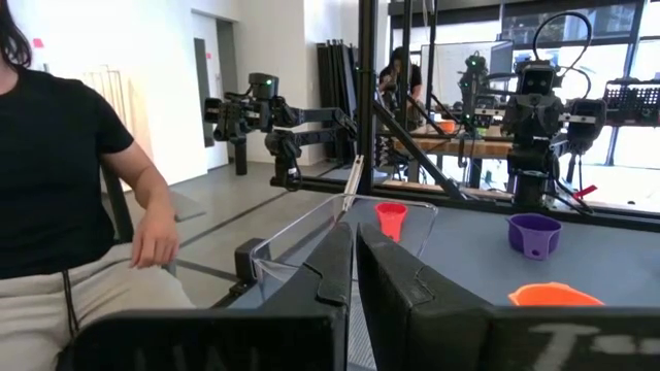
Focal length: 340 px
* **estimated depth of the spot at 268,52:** 4243 millimeters.
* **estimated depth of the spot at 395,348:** 66 millimeters.
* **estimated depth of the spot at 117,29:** 3286 millimeters.
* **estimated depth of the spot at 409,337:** 58 millimeters.
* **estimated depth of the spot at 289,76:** 4234 millimeters.
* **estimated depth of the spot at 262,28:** 4190 millimeters.
